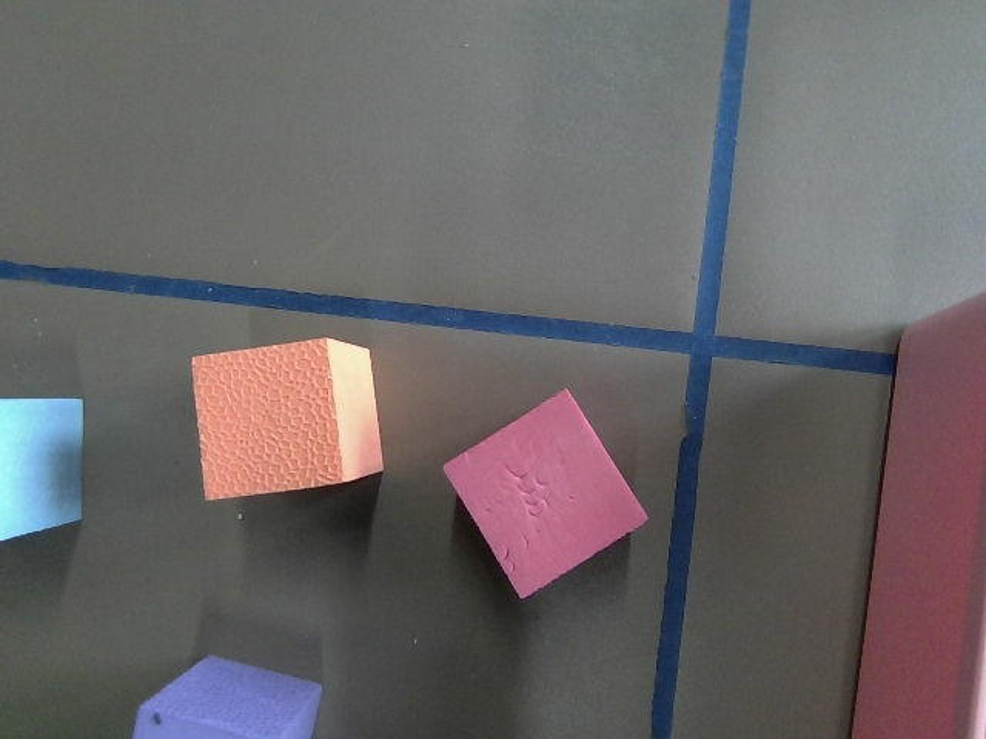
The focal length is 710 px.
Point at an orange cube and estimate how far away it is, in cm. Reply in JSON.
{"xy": [285, 411], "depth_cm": 29.1}
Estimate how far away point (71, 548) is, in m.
0.36
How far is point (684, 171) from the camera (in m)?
0.34
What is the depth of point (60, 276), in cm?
36.9
